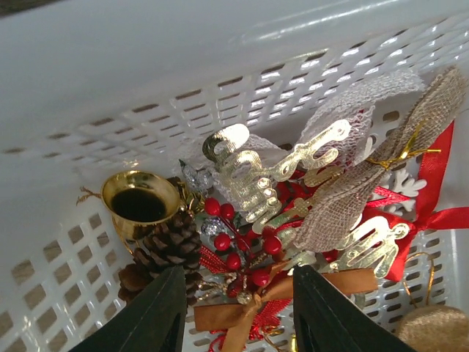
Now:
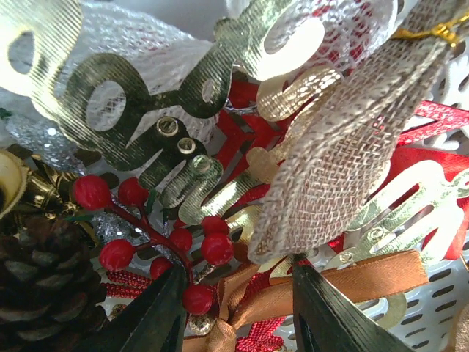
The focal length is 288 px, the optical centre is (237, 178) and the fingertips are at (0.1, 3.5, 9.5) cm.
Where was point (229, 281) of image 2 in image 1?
[272, 268]
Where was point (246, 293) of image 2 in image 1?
[272, 281]
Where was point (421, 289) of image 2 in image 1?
[378, 292]
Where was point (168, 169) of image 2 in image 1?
[256, 202]
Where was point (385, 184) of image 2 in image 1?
[358, 226]
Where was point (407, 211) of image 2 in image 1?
[368, 242]
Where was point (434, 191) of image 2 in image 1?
[383, 233]
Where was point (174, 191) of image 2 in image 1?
[255, 214]
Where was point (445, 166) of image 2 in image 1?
[389, 220]
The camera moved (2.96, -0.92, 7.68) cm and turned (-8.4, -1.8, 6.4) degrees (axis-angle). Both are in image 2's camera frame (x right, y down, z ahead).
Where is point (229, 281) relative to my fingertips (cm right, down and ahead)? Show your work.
Match in image 1: (272, 268)
Lens distortion: small
Without the rotation = (272, 268) rotated by (8.4, 1.8, -6.4) degrees = (287, 219)
Shift in y = 219 - 281 = -62 px
Pixels from centre = 219 - 178 = 41 px
Depth = (focal length · move down - pixels from centre · move ahead) / shift = (288 · (-0.92) - 41 · 7.68) / (-62) = (-264.96 - 314.88) / (-62) = -579.84 / (-62) = 9.4 cm
Right of the camera = (x - centre x) · depth / focal length = (229 - 237) · 9.4 / 288 = -0.3 cm
Down from the camera = (y - centre y) · depth / focal length = (281 - 178) · 9.4 / 288 = 3.4 cm
Offset = (right, down, depth) - fingertips = (-0.3, 3.4, 9.4) - (0.1, 3.5, 9.5) = (-0.4, -0.1, -0.1) cm
Would the fingertips close on that exact spot? yes
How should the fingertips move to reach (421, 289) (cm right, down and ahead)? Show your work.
Match in image 1: (378, 292)
Lens distortion: small
Without the rotation = (378, 292) rotated by (8.4, 1.8, -6.4) degrees = (392, 231)
Shift in y = 231 - 289 = -58 px
Pixels from centre = 231 - 178 = 53 px
Depth = (focal length · move down - pixels from centre · move ahead) / shift = (288 · (-0.92) - 53 · 7.68) / (-58) = (-264.96 - 407.04) / (-58) = -672 / (-58) = 11.6 cm
Right of the camera = (x - centre x) · depth / focal length = (421 - 237) · 11.6 / 288 = 7.4 cm
Down from the camera = (y - centre y) · depth / focal length = (289 - 178) · 11.6 / 288 = 4.5 cm
Offset = (right, down, depth) - fingertips = (7.4, 4.5, 11.6) - (0.1, 3.5, 9.5) = (7.3, 1.0, 2.1) cm
Would the fingertips close on that exact spot? no
